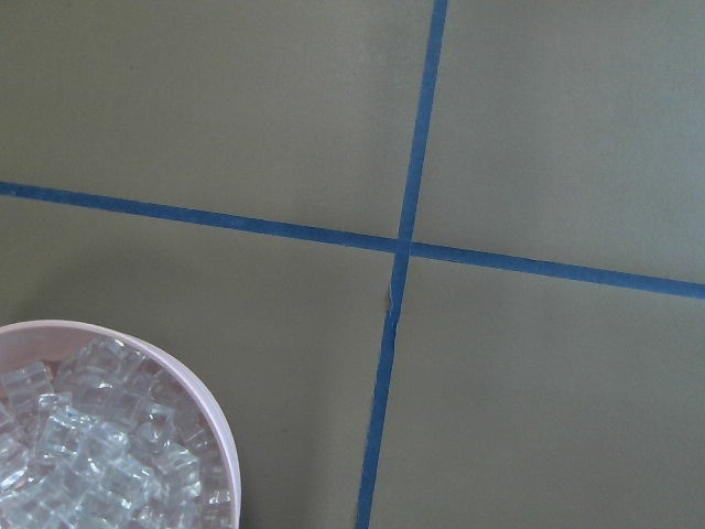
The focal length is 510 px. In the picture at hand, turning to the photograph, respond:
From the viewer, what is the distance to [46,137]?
378 millimetres

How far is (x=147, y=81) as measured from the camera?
0.378 meters

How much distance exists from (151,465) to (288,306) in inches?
5.13

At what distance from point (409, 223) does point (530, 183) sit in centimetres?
9.1

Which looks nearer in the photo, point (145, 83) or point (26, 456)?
point (26, 456)

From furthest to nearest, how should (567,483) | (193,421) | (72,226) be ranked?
1. (72,226)
2. (567,483)
3. (193,421)

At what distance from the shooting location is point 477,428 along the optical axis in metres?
0.353

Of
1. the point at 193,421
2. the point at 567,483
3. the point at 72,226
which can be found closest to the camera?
the point at 193,421

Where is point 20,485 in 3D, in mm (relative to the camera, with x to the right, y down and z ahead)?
(-201, 134, 305)

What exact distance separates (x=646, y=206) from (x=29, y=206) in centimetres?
44.6

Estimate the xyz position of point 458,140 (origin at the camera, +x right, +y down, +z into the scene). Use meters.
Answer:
(0.075, -0.088, 0.366)

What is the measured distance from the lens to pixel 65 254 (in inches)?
14.61

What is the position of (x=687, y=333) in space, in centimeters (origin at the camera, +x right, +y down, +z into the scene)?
(23.1, 4.9, 35.2)

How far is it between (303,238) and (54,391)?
0.187m

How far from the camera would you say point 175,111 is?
0.376m

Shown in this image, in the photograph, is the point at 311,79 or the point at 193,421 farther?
the point at 311,79

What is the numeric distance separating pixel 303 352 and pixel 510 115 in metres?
0.225

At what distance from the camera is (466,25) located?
37.2 centimetres

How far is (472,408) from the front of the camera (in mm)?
354

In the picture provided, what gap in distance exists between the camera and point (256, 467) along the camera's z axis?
0.356 meters

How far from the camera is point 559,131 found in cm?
36.4

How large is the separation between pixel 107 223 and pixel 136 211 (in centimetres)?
2.3
